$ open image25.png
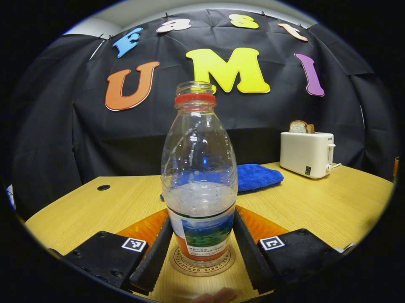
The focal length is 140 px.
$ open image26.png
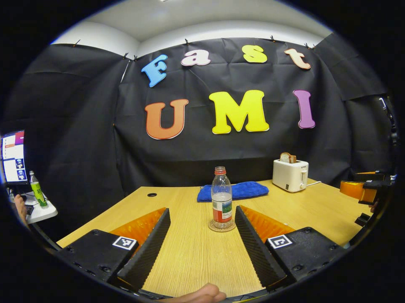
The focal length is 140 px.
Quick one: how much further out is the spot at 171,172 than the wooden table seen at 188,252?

22.3 inches

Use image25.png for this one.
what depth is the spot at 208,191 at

3.5 inches

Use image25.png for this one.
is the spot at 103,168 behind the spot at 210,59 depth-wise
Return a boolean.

true

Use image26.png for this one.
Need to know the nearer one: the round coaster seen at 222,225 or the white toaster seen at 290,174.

the round coaster

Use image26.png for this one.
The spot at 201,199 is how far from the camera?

22.1 inches

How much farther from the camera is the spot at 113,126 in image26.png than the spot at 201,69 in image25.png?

12.0 inches

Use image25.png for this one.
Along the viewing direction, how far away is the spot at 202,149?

3.5 inches

